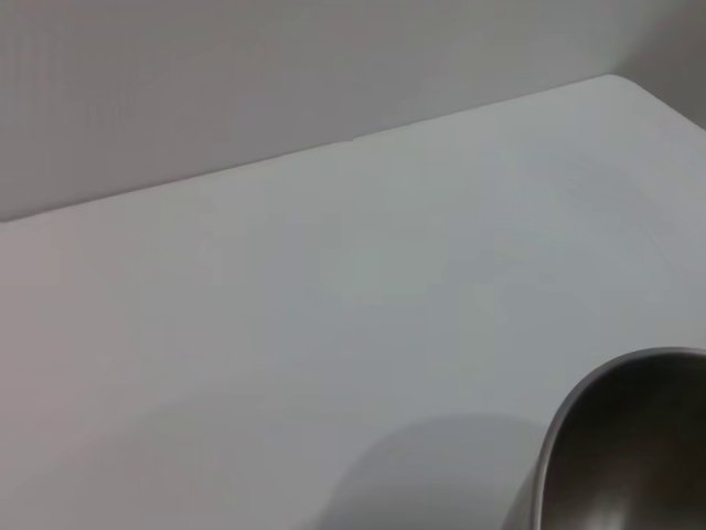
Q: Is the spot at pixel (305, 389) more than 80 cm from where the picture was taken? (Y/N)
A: N
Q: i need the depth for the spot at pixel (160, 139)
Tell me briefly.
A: The depth is 38.1 cm.
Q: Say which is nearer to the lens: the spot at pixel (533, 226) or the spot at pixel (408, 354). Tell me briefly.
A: The closer one is the spot at pixel (408, 354).
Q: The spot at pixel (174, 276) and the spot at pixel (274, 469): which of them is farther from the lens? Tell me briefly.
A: I'd go with the spot at pixel (174, 276).
